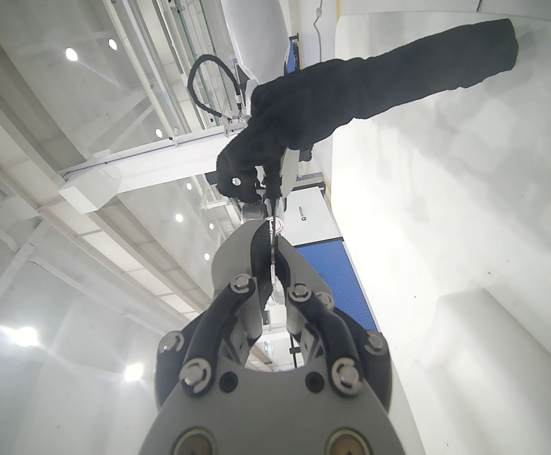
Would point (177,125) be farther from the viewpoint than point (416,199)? yes
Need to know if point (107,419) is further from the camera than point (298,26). yes
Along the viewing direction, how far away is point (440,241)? 0.27 m
